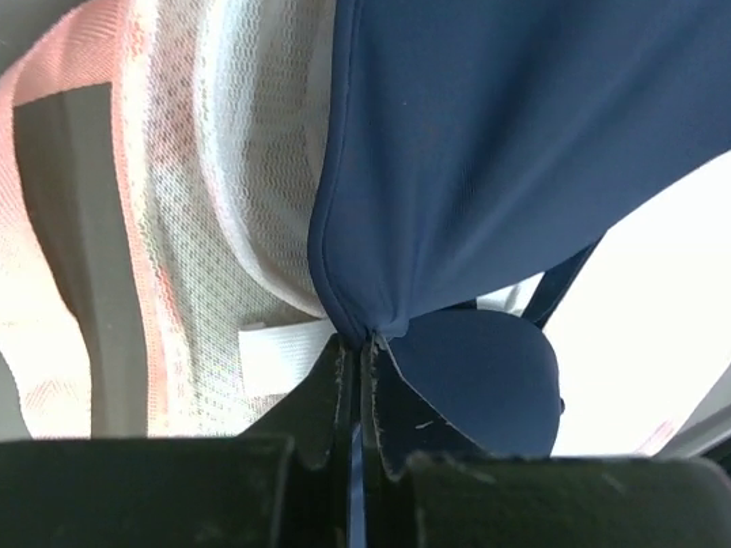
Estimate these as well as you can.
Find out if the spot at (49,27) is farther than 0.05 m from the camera yes
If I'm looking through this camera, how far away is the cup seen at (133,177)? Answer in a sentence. I can't tell, because I don't see any cup.
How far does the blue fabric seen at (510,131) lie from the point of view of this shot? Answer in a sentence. The depth is 0.148 m.
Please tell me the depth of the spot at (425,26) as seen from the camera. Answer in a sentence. It's roughly 0.128 m from the lens.
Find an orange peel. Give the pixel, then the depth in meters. I can't tell, because I don't see any orange peel.
